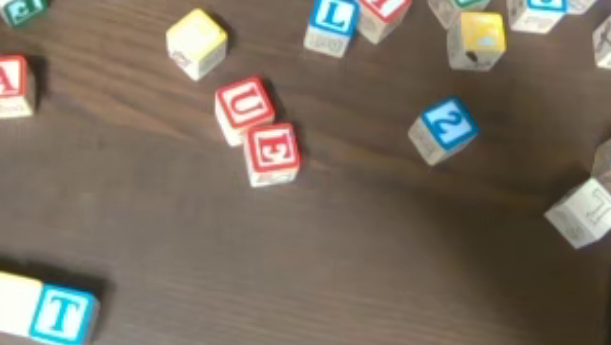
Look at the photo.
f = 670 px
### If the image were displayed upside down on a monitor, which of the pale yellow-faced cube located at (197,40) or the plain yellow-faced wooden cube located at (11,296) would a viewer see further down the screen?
The pale yellow-faced cube

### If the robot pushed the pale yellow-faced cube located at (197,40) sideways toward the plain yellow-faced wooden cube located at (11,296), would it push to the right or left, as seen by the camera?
Left

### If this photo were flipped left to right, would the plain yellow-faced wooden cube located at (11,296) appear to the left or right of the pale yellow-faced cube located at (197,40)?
Right

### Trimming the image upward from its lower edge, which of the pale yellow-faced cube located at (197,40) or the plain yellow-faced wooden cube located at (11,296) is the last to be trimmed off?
The pale yellow-faced cube

